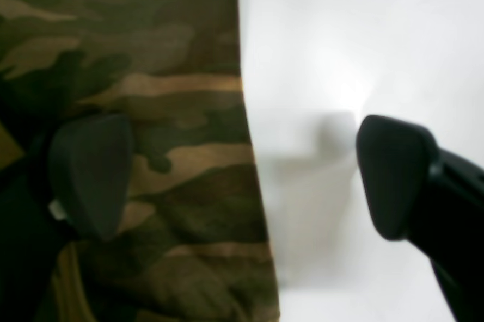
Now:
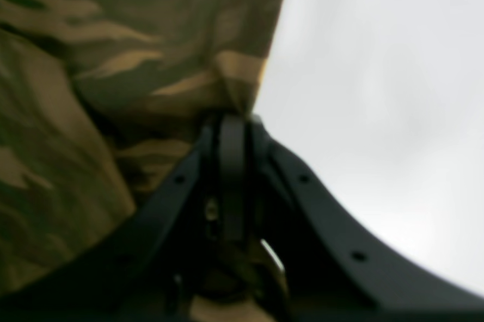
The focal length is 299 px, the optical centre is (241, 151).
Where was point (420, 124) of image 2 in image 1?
out of view
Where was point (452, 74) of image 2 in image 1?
out of view
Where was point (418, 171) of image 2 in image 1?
out of view
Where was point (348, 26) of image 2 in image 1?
out of view
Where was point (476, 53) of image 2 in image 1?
out of view
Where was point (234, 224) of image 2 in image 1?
moved
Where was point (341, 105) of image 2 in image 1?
out of view
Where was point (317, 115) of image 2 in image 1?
out of view
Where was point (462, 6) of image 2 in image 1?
out of view
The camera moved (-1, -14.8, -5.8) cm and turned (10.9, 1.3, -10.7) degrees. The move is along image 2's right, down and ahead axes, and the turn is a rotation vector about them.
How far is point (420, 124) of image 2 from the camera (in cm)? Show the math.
Same point in image 1: out of view, so can't triangulate
Depth by eye ≈ 16.4 cm
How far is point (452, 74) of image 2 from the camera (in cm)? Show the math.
Same point in image 1: out of view, so can't triangulate
Depth by eye ≈ 16.2 cm
